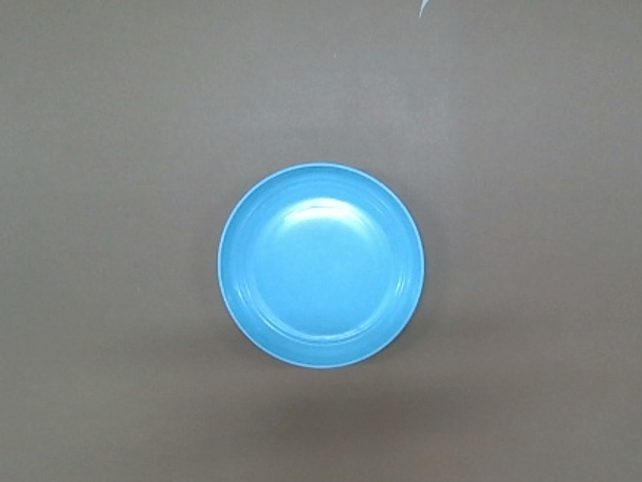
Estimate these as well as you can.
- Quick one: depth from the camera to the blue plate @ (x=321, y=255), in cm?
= 56.3
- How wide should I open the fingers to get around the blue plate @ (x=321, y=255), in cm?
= 19.6
